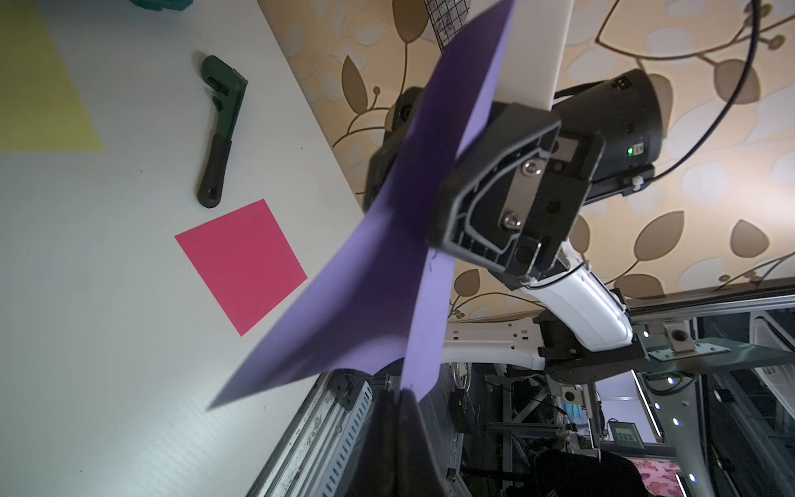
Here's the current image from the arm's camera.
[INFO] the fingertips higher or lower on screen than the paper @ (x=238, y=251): lower
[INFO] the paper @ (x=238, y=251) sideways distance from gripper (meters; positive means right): -0.228
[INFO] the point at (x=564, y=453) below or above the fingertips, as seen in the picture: below
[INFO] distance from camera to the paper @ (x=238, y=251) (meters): 0.400
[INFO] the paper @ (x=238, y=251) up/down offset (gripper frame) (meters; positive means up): -0.096
